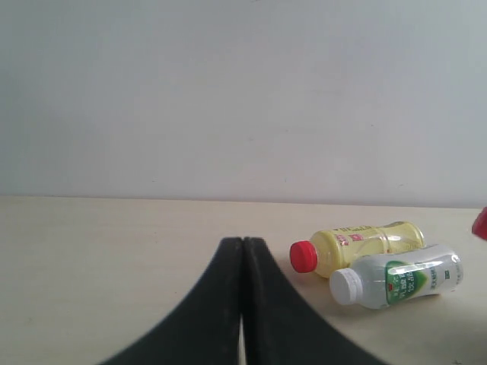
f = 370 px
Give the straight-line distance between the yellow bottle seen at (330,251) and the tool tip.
39.4 cm.
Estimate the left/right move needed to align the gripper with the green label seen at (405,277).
My estimate is 19.1 cm right.
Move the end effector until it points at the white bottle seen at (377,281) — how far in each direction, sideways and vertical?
Roughly 15.5 cm right and 20.7 cm down.
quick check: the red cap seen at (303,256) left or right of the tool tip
Should be right.
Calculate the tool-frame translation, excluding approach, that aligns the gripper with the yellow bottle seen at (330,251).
Shift 11.4 cm right and 20.4 cm down.
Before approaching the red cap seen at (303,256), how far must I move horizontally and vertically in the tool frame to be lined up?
The gripper should go 7.8 cm right and 21.2 cm down.
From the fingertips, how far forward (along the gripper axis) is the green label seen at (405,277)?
Estimated 27.1 cm.
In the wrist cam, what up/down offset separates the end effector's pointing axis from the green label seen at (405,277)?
Offset is 20.9 cm down.
